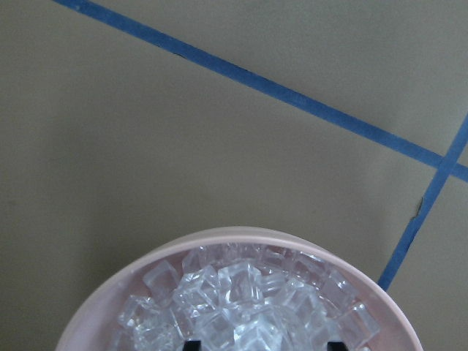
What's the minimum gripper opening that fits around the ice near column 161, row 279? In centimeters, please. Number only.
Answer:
2.2
